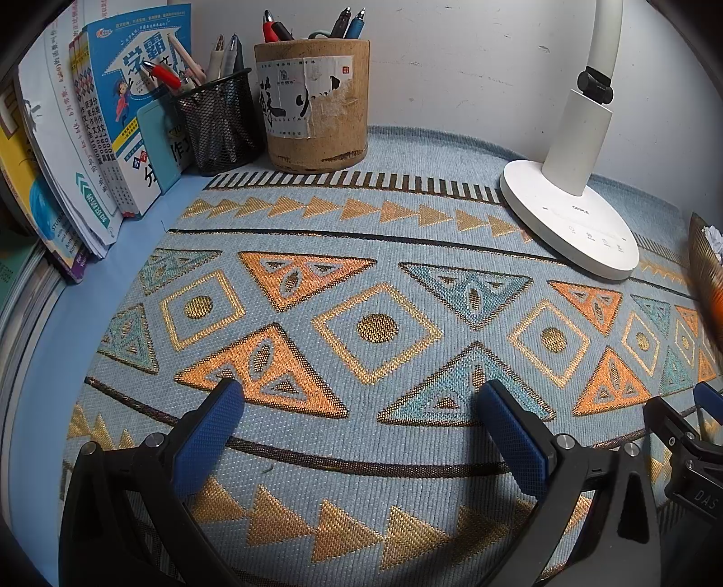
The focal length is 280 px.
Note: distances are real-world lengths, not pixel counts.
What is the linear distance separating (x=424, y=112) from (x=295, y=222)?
0.646 feet

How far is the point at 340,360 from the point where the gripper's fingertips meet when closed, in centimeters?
1.3

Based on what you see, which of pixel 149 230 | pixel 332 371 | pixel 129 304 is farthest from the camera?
pixel 149 230

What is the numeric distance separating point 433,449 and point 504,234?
155mm

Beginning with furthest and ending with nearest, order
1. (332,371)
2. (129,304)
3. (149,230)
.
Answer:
(149,230), (129,304), (332,371)

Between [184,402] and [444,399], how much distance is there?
4.80 inches

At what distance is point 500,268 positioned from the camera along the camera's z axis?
15.9 centimetres

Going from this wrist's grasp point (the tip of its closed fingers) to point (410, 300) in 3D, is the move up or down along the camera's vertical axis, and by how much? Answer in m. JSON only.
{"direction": "up", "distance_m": 0.036}

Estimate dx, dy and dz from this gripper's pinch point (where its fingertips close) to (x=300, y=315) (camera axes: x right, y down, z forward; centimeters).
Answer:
(-2.9, -2.8, 0.8)

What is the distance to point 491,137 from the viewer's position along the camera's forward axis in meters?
0.248

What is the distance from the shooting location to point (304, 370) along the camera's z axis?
122mm

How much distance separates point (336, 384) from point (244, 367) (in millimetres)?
45

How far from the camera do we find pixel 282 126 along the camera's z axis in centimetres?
19.0

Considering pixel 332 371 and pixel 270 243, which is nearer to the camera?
pixel 332 371

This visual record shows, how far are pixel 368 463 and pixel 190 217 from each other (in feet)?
0.721

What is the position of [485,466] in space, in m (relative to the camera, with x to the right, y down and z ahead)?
(0.053, 0.069, 0.094)

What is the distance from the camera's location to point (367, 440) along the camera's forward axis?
10.3cm

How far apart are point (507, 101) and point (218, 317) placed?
0.332 meters

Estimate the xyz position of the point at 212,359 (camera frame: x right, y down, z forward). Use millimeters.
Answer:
(-73, 29, 123)

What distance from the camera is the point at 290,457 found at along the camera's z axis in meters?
0.098

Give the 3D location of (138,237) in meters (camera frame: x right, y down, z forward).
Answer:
(-0.195, -0.057, 0.184)

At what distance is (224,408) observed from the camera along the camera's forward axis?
0.301 ft

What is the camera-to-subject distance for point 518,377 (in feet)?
0.385

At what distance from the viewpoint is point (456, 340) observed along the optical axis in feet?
0.428

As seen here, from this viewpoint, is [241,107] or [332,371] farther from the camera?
[241,107]

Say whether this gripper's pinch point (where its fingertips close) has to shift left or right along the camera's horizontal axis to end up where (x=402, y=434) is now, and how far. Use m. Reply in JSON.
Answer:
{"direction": "right", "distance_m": 0.018}
